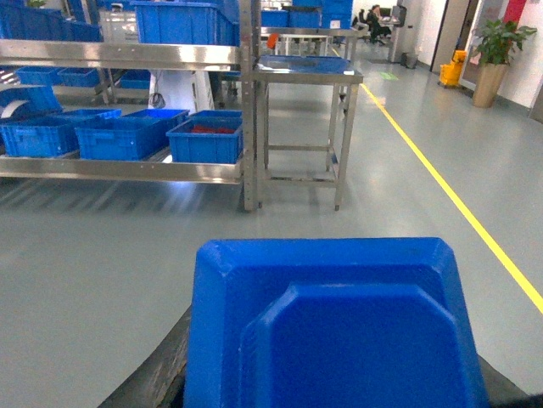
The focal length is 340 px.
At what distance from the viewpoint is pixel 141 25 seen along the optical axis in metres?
1.429

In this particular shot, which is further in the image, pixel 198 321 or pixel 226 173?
pixel 226 173

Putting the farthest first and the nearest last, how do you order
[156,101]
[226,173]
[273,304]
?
[156,101], [226,173], [273,304]

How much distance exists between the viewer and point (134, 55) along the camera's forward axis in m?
1.466

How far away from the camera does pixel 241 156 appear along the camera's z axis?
1.881m

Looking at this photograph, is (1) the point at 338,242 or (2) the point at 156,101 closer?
(1) the point at 338,242

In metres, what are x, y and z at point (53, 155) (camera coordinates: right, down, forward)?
(-1.207, -0.310, 1.824)

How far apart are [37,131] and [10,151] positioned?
0.218 m

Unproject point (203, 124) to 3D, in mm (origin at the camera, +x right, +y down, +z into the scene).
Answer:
(-475, -551, 2137)

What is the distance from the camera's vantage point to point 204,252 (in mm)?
64

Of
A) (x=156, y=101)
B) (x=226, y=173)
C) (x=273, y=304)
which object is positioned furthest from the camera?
(x=156, y=101)

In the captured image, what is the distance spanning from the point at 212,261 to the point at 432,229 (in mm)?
2082

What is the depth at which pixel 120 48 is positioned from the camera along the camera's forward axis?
4.771 feet

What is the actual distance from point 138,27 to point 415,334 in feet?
5.593

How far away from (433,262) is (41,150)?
220.4cm

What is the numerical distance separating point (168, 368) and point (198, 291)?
1.5 centimetres

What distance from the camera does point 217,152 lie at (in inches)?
68.81

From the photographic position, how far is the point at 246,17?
149.1 centimetres

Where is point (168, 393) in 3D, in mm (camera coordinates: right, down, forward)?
(-20, 32, 61)

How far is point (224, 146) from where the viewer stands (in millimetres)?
1733

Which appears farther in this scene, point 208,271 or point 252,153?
point 252,153

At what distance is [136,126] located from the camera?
2.107 metres

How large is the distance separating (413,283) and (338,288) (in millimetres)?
15
